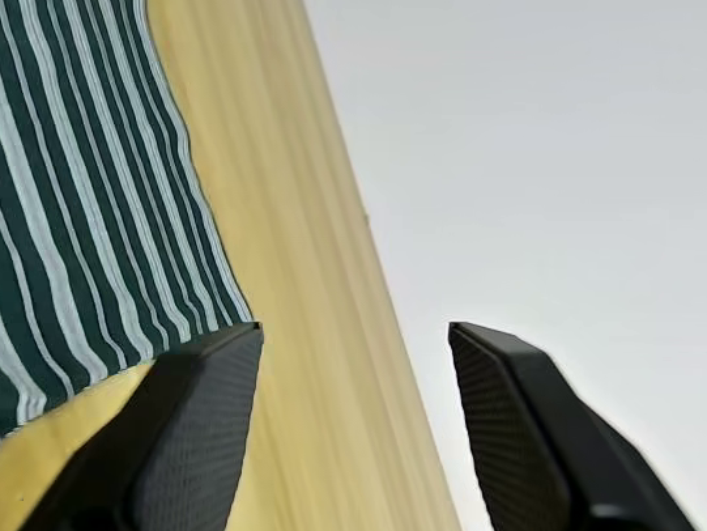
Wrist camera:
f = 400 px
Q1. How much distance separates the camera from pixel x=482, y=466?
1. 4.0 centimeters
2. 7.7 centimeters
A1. 2

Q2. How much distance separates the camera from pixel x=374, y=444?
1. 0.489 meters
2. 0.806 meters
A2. 1

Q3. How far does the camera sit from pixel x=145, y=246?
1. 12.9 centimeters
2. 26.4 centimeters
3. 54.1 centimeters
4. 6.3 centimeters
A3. 2

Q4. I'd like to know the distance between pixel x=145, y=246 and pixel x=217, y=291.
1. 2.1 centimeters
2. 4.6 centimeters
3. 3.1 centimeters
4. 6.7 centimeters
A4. 4

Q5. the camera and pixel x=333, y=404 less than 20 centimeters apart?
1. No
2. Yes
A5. 1

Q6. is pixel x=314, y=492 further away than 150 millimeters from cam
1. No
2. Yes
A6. 2

